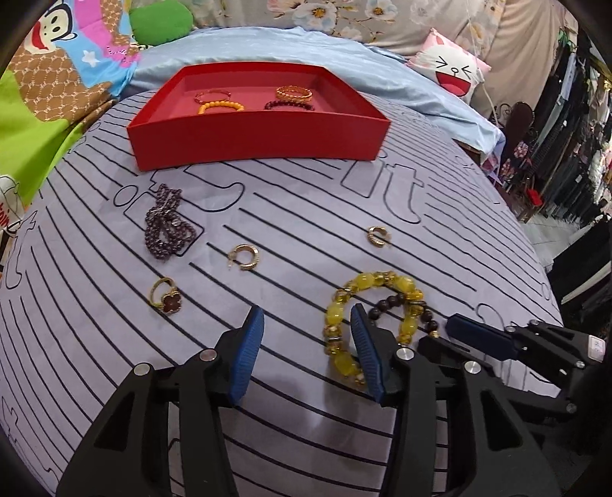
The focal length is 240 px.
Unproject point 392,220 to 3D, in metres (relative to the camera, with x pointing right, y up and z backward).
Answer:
(0.072, 0.023, -0.187)

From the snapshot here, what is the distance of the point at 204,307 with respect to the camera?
0.404 ft

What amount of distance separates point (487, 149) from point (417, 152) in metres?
0.568

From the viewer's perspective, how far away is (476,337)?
0.116 m

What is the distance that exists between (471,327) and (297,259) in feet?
0.413

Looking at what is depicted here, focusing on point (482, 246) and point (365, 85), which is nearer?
point (482, 246)

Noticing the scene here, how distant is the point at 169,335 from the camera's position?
0.109 metres

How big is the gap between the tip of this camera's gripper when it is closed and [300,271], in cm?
2.7

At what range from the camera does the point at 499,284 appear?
17.0 cm

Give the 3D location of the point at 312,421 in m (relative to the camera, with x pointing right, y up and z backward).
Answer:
(0.003, -0.089, -0.097)

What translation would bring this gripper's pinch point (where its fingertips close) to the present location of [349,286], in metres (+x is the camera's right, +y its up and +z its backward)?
(0.028, 0.011, -0.014)

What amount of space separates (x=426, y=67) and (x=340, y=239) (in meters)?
1.208

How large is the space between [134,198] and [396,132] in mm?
337

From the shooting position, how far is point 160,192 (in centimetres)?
15.4

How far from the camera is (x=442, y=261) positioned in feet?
0.566

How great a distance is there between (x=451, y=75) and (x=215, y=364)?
51.87 inches

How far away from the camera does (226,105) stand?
0.856 ft

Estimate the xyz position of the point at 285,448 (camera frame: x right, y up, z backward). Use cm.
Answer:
(-1.1, -10.0, -8.6)

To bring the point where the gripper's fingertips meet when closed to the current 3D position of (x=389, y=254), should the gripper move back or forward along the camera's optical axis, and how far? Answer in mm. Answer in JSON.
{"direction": "forward", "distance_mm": 37}

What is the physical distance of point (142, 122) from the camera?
0.159 m

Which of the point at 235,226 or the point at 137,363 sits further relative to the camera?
the point at 235,226

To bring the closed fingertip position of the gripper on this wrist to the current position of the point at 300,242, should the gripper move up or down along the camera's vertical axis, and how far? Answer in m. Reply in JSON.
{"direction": "up", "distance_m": 0.039}

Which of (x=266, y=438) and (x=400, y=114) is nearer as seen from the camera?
(x=266, y=438)

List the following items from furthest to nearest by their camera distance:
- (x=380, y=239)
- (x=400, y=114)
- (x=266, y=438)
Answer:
(x=400, y=114)
(x=380, y=239)
(x=266, y=438)

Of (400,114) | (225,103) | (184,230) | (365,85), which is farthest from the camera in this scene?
(365,85)

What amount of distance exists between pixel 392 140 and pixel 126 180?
1.030 ft

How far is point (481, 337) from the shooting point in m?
0.113
